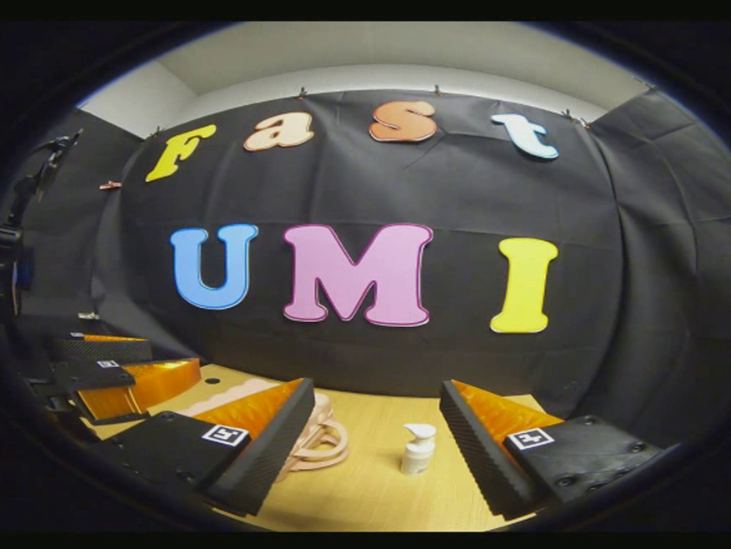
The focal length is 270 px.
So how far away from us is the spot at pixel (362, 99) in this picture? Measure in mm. 670
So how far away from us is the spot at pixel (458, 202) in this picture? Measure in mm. 624
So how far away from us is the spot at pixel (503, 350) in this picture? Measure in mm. 606
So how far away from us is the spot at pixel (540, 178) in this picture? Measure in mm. 592
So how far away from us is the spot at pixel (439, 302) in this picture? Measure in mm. 626
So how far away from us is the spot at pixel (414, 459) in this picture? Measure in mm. 319
